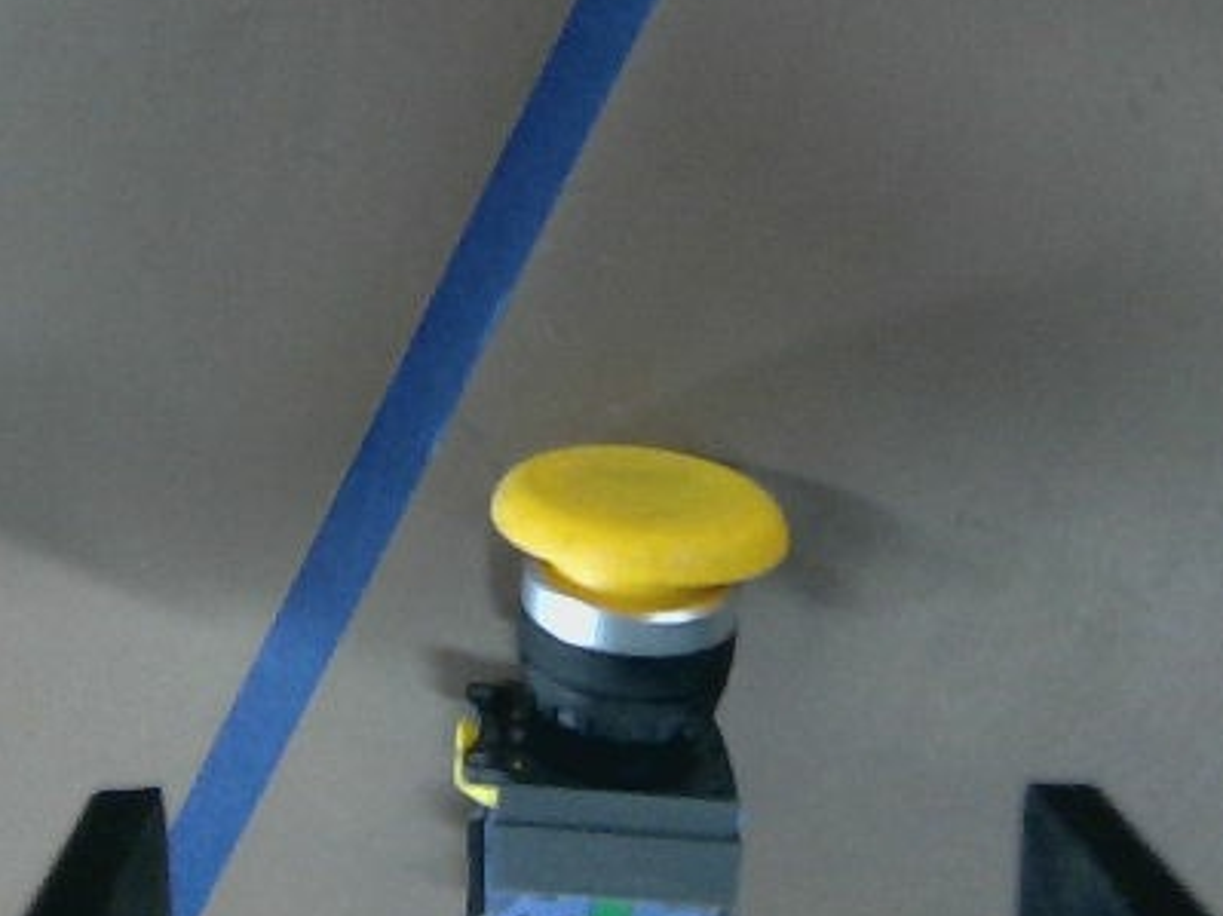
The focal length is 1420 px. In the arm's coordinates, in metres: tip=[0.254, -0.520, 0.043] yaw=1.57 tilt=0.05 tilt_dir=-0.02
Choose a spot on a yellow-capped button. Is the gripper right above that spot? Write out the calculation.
Yellow-capped button: pixel (645, 525)
Going straight down, the gripper lands at: (591, 737)
Error right in the image ≈ 0.007 m
Error up in the image ≈ 0.028 m
Image right, in the arm's axes = (cos(yaw), sin(yaw)) = (cos(1.57), sin(1.57)) = (0.001, 1.000)
Image up, in the arm's axes = (-sin(yaw), cos(yaw)) = (-1.000, 0.001)
Move = error right * image right + error up * image up = 0.007 * (0.001, 1.000) + 0.028 * (-1.000, 0.001) = (-0.028, 0.007) m
Target = tip + move = (0.254, -0.520) + (-0.028, 0.007) = (0.226, -0.513) m
Length of the move = sqrt((-0.028)^2 + 0.007^2) = 0.029 m
Lined up (within 0.02 m)? 0.029 >= 0.02, so no
